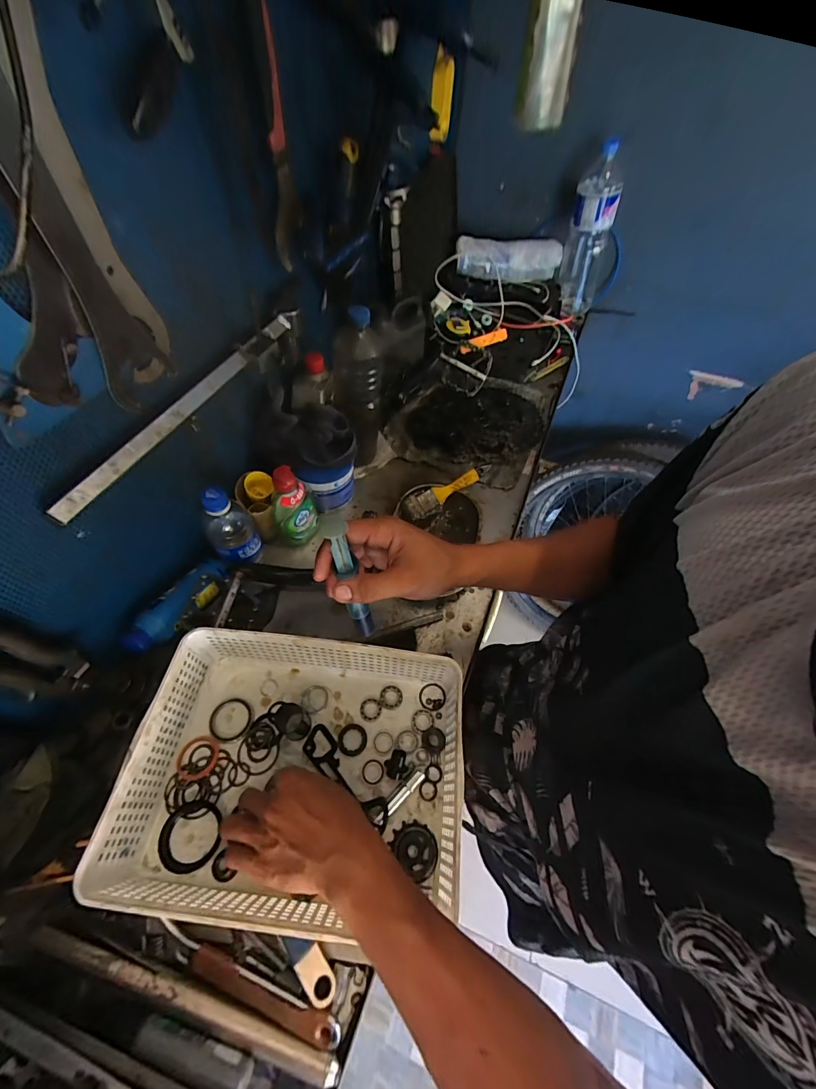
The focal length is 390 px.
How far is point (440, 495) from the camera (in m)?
0.669
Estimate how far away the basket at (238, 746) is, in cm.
42.0
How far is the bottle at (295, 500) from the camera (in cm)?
58.3
